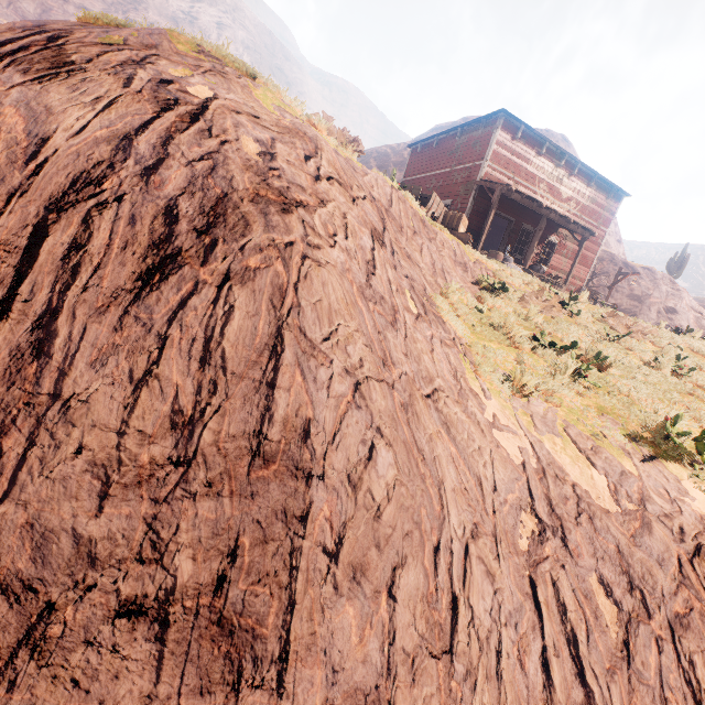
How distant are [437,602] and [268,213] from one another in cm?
315

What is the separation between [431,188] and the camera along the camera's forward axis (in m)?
20.1

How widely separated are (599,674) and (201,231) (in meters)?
4.48

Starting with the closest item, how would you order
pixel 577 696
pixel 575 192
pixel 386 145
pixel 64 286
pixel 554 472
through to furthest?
pixel 64 286 → pixel 577 696 → pixel 554 472 → pixel 575 192 → pixel 386 145

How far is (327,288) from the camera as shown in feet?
9.59

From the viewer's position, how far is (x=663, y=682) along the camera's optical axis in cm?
275

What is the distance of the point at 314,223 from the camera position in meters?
3.23

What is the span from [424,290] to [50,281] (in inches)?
206

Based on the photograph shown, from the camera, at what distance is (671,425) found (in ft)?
14.6

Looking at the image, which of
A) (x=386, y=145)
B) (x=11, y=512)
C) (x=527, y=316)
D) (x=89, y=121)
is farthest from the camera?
(x=386, y=145)

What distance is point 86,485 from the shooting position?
1979 mm

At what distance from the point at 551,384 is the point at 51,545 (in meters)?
5.22

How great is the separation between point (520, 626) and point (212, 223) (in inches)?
149

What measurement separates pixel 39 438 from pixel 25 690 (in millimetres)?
1227

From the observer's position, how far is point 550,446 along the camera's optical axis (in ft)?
13.3

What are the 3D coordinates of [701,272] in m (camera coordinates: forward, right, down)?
(77.56, 76.71, -17.57)

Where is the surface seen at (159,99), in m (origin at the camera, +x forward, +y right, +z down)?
(3.13, -1.72, -2.25)

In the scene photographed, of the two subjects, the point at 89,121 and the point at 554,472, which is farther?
the point at 554,472

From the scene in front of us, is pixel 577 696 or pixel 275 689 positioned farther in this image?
pixel 577 696

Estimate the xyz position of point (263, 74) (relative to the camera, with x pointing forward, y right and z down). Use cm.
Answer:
(7794, -1961, -6150)

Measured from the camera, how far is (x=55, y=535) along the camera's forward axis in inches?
75.3

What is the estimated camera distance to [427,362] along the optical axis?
3938 millimetres

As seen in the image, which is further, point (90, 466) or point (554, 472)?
point (554, 472)
